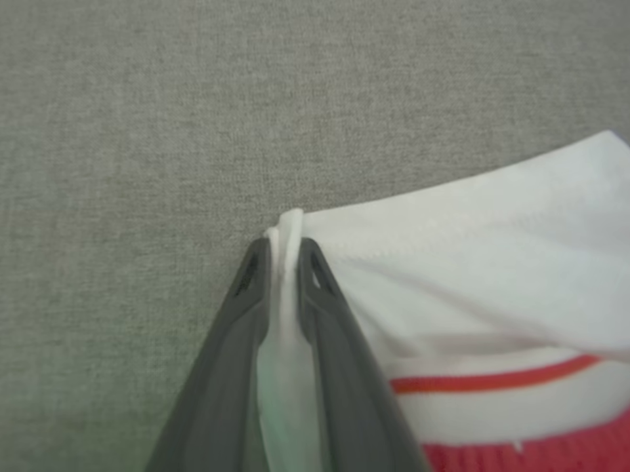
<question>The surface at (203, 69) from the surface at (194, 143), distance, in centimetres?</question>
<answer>~3.1 cm</answer>
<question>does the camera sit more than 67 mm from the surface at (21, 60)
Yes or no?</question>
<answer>yes</answer>
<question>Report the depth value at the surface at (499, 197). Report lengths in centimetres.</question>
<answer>~10.5 cm</answer>
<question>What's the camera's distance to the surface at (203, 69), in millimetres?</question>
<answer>~113 mm</answer>
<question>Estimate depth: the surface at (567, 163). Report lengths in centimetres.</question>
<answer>~10.9 cm</answer>
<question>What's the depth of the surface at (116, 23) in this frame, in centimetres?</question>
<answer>~11.7 cm</answer>
